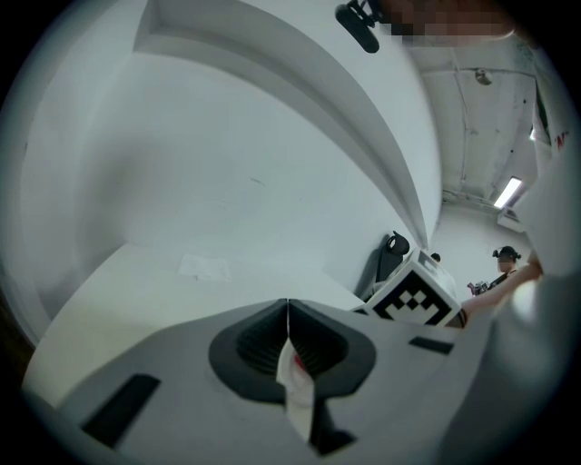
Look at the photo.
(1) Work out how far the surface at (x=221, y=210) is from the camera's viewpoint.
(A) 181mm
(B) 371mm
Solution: B
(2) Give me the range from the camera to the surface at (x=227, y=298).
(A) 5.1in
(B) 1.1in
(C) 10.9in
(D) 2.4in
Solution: C
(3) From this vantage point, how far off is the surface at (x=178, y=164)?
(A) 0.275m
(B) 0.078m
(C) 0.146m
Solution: A
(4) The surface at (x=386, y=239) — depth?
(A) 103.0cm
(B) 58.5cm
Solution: A
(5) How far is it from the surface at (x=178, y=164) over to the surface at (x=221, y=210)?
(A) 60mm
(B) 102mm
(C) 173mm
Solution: C
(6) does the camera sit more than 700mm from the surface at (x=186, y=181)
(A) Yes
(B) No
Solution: B
